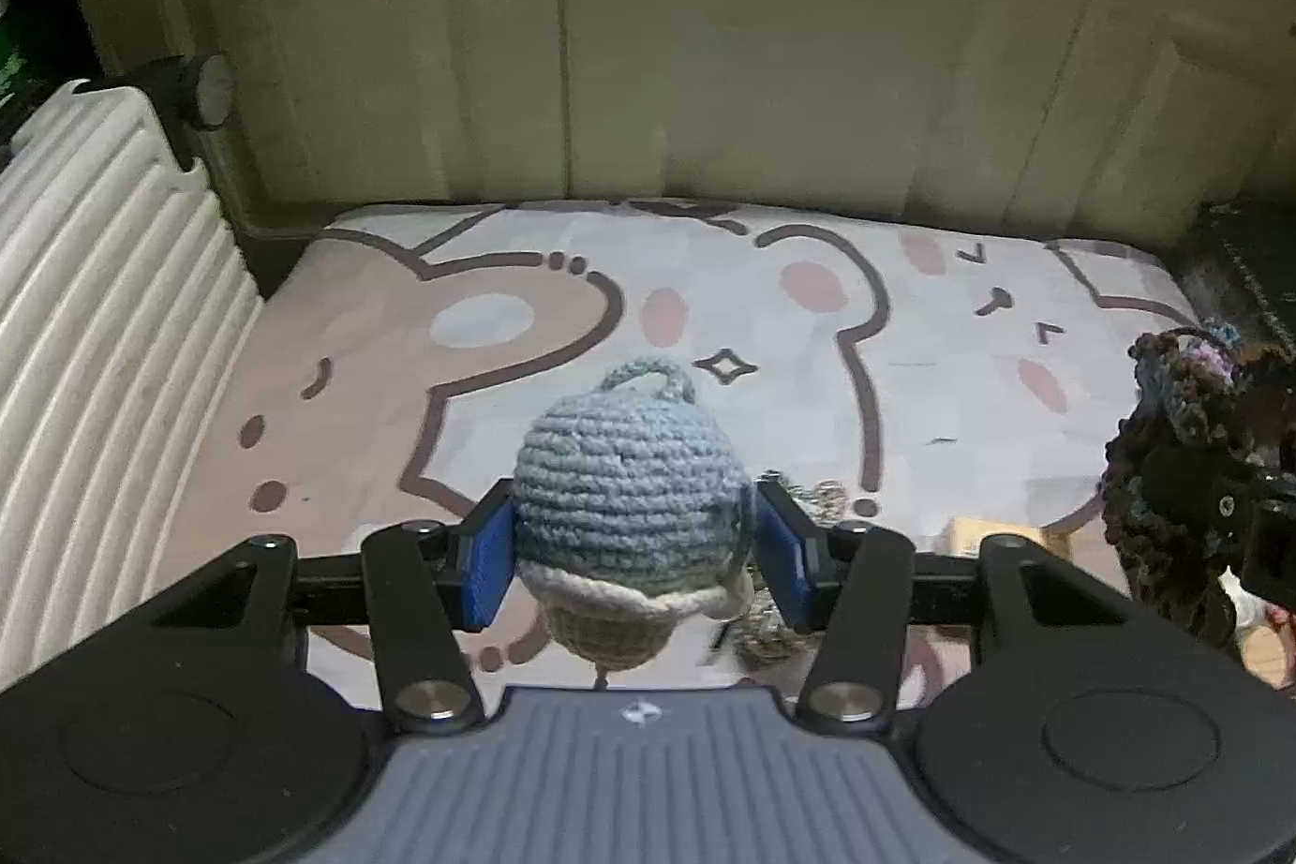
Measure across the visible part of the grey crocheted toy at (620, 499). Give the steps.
Real span ≈ 4.8 cm
Endpoints: (566, 398), (684, 617)
Apparent span = sqrt((684 - 566)^2 + (617 - 398)^2) = 249 px
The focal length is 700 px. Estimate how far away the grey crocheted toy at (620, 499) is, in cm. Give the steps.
Depth = focal length * real span / apparent span = 700 * 4.8 / 249 = 13.5 cm
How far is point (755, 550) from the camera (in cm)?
13.2
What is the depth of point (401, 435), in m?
0.378
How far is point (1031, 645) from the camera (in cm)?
6.4
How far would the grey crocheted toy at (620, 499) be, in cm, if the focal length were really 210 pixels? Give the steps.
Depth = focal length * real span / apparent span = 210 * 4.8 / 249 = 4.0 cm
